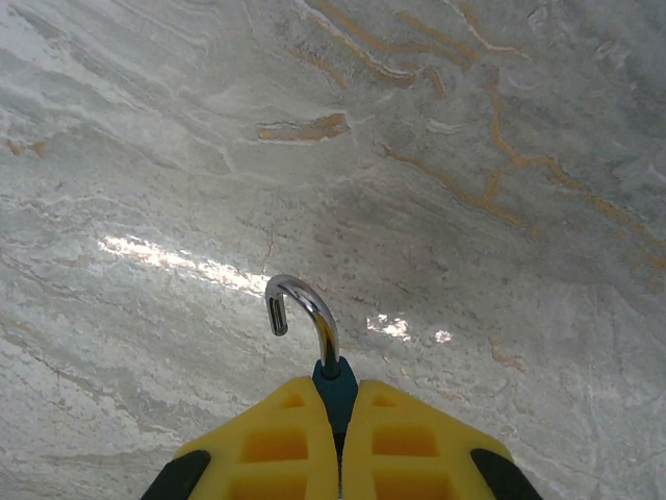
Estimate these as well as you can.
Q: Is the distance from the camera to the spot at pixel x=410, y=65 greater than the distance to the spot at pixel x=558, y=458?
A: Nope.
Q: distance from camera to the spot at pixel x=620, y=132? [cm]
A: 10.2 cm.
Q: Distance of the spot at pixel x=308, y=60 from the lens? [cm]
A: 10.3 cm.
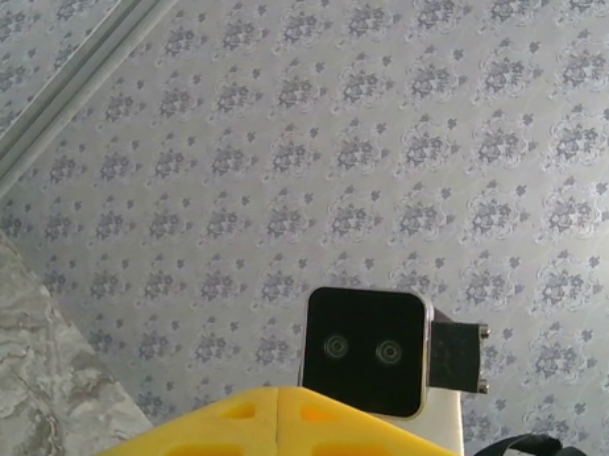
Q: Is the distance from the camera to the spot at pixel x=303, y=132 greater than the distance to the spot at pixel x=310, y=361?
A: Yep.
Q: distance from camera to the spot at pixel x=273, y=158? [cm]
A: 70.1 cm.
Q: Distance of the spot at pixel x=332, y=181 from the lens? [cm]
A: 68.7 cm.
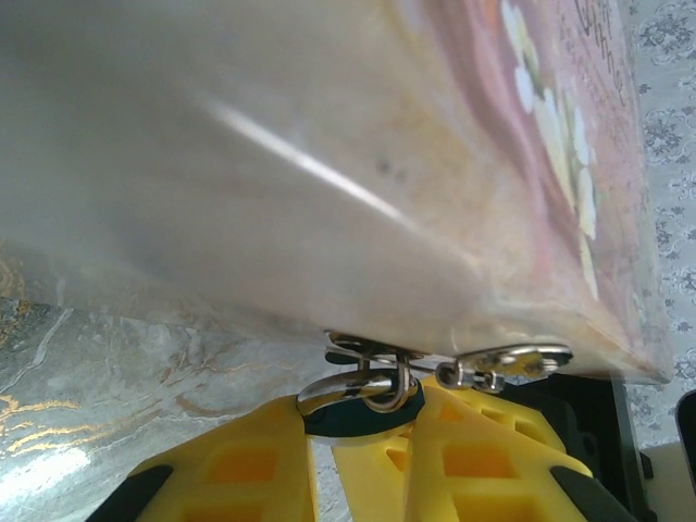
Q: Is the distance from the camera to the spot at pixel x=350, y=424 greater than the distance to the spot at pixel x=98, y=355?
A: Nope.
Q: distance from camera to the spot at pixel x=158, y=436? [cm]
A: 14.6 cm.
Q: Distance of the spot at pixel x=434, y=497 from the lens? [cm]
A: 5.6 cm.
